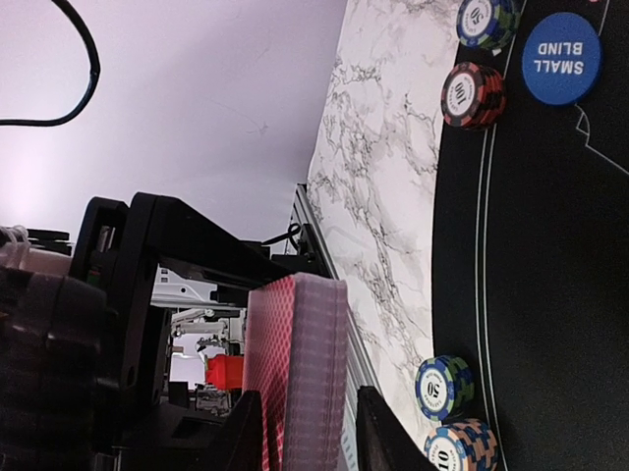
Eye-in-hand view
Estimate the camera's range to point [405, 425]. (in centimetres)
23.2 centimetres or so.

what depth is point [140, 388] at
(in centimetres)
I'd estimate 13.1 centimetres.

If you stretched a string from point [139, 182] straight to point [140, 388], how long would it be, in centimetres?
I'd say 55.8 centimetres.

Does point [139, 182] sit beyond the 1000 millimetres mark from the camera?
no

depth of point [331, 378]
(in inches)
Estimated at 3.4 inches.

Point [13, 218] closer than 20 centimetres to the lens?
no

